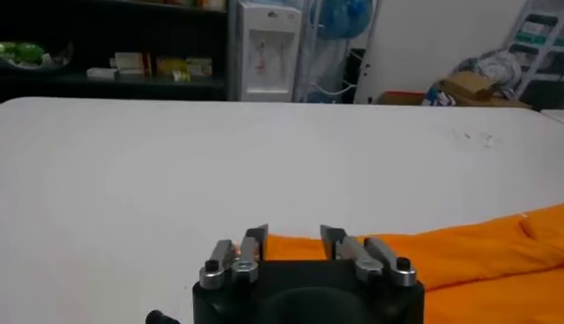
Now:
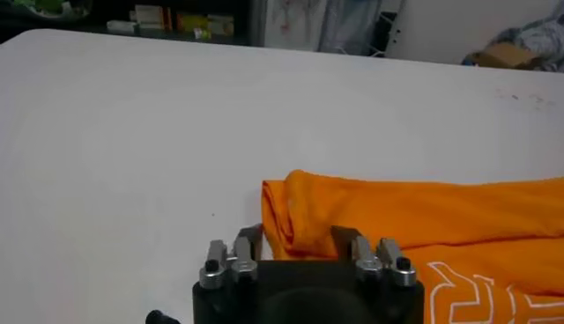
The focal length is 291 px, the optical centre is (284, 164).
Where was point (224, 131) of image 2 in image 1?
[200, 196]
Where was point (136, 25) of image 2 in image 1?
[116, 71]
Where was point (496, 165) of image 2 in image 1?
[451, 209]
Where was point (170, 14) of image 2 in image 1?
[150, 59]
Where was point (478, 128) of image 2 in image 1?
[435, 172]
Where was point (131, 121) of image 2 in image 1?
[112, 192]
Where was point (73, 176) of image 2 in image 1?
[56, 257]
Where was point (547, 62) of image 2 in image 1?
[505, 87]
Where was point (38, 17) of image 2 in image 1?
[17, 68]
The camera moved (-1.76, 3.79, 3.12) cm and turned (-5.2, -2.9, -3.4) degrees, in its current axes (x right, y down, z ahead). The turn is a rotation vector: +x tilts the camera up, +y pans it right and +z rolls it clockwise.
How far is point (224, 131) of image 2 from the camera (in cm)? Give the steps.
In image 1: (200, 196)
Lens distortion: small
With the camera's turn undone = (200, 196) rotated by (5.2, 2.9, 3.4) degrees = (215, 165)
Shift in y = 165 - 131 = 34 px
Pixels from centre = 165 - 164 = 1 px
Depth = (focal length · move down - pixels from centre · move ahead) / shift = (291 · 3.79 - 1 · 3.12) / 34 = (1102.89 - 3.12) / 34 = 1099.77 / 34 = 32.3 cm
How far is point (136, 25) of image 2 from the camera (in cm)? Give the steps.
In image 1: (116, 71)
Lens distortion: small
With the camera's turn undone = (116, 71) rotated by (5.2, 2.9, 3.4) degrees = (136, 34)
Shift in y = 34 - 25 = 9 px, too small to triangulate
Depth ≈ 151.3 cm
